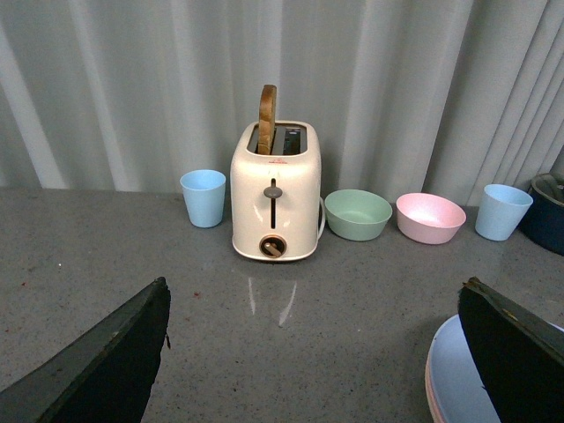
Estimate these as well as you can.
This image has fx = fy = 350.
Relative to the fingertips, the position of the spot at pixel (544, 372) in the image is lower.
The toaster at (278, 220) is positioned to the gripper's left.
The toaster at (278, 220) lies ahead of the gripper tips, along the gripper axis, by 34.4 centimeters.
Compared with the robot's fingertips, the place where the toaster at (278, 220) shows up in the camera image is higher.
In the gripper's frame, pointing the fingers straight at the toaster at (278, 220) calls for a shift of 1.2 centimeters left and 18.0 centimeters down.
